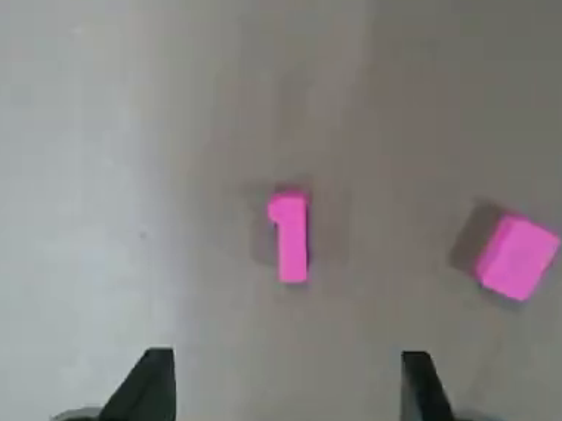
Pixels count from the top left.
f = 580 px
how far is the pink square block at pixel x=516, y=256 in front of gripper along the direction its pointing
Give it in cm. roughly 9.3cm
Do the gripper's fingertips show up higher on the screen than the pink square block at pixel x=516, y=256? no
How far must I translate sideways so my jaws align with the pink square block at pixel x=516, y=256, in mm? 91mm right
